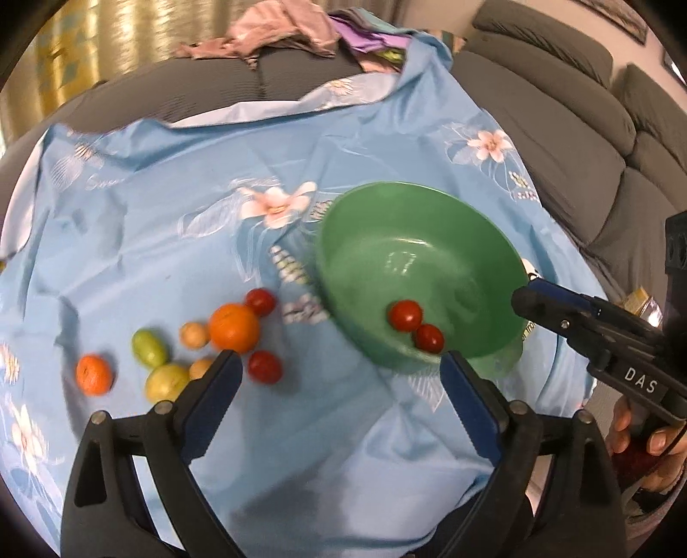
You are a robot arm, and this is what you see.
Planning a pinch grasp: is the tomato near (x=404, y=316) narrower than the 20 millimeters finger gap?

No

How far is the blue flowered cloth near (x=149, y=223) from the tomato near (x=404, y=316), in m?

~0.33 meters

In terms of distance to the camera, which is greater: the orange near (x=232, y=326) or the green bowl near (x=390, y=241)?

The green bowl is further away.

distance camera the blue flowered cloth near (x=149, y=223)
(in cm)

Its depth is about 27 centimeters.

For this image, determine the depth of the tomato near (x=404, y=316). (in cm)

That's 23 centimeters.

